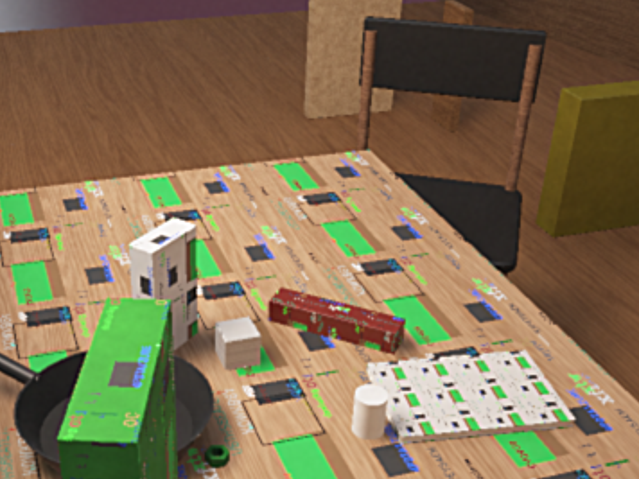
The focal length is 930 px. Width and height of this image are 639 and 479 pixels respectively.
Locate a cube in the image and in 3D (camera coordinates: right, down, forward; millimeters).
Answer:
[237, 343], at (-108, 138, 1227)

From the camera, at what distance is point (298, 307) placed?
132.7 cm

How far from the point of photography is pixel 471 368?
125.9 cm

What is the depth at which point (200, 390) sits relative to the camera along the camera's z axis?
115.0 cm

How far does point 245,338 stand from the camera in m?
1.229

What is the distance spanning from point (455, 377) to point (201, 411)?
342 mm

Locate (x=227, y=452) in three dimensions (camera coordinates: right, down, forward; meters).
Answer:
(-0.108, 0.251, 1.076)

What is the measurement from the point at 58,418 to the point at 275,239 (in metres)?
0.565

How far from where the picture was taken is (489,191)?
7.782ft

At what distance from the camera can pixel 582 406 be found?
1219mm

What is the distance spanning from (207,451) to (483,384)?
38.1 centimetres

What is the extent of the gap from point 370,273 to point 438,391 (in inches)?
12.95

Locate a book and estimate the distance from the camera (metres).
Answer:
(467, 397), 1.202 metres

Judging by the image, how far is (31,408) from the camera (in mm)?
1109

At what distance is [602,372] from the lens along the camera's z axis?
1.289 metres

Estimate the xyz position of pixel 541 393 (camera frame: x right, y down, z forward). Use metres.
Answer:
(0.285, 0.200, 1.218)
